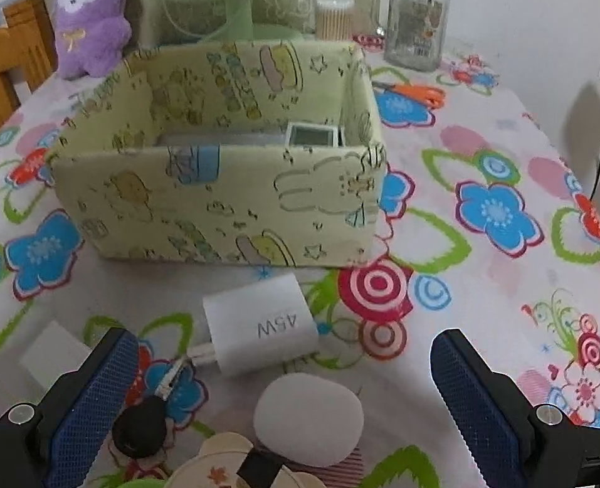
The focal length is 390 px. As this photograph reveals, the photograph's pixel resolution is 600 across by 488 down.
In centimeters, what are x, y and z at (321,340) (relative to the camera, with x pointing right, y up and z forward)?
(1.3, -5.7, 22.3)

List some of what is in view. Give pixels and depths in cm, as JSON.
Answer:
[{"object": "white oval case", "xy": [309, 418], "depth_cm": 17.7}, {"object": "purple plush", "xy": [89, 14], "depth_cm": 41.0}, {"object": "black key", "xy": [142, 431], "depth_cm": 18.1}, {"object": "toothpick tub", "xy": [334, 17], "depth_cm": 45.4}, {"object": "pale green printed fabric box", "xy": [217, 211], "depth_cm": 20.9}]

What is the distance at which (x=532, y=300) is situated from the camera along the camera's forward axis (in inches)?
9.20

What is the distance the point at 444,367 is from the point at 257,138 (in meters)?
0.272

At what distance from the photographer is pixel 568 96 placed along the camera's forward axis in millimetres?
603

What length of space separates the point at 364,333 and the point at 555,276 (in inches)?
6.23

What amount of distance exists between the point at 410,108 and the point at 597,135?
0.637 metres

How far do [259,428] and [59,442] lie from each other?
5.05 inches

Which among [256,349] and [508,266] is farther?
[508,266]

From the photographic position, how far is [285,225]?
0.217 meters

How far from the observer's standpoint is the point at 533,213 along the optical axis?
28.7cm

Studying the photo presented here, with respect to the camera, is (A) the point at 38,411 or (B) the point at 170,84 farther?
(B) the point at 170,84

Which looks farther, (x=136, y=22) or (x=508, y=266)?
(x=136, y=22)

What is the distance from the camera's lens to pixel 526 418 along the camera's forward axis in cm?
6.9

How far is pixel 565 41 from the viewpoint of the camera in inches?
20.30

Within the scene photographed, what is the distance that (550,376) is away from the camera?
0.646ft

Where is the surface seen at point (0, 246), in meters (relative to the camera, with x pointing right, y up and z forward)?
(-0.266, -0.005, 0.269)

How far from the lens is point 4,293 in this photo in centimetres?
23.8
